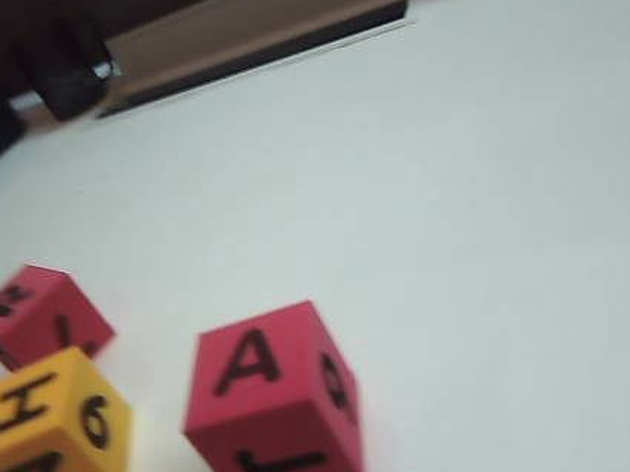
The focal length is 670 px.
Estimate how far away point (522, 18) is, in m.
0.501
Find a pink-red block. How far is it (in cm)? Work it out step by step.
Location: (39, 315)
Endpoints: (1, 363), (80, 291)
Size in pixels = sqrt((80 - 1)^2 + (363 - 291)^2) = 107 px
Real size ≈ 6.1 cm
Depth = focal length * real size / size in pixels = 670 * 6.1 / 107 = 38.2 cm
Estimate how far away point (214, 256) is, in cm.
43.0
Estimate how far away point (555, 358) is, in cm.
25.6
